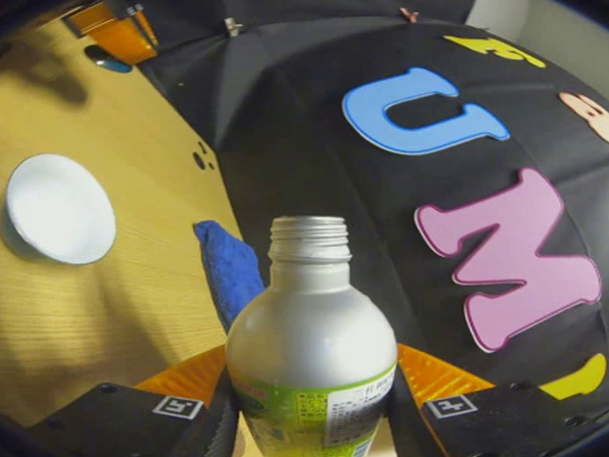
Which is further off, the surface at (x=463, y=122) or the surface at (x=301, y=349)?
The surface at (x=463, y=122)
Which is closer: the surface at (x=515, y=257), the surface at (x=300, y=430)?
The surface at (x=300, y=430)
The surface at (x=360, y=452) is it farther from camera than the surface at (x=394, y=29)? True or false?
False
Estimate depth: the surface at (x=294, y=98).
53.8 cm
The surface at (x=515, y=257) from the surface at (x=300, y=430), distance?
51.5 cm
